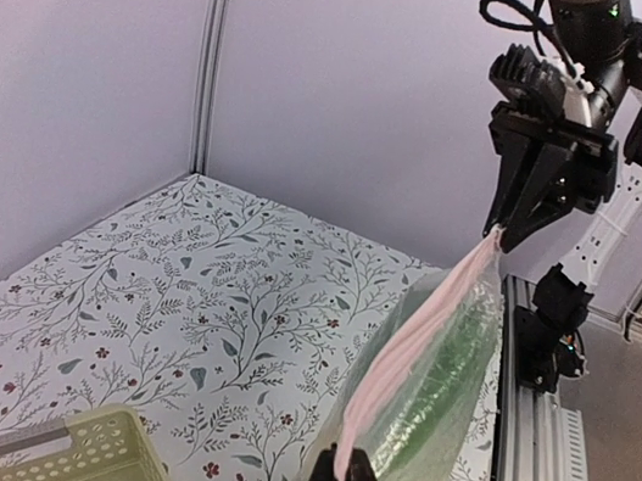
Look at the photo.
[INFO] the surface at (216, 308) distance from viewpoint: 55.6 cm
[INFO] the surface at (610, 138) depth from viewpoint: 22.6 cm
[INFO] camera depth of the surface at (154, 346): 47.4 cm
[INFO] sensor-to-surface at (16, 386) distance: 36.7 cm
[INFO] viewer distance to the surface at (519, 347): 59.4 cm
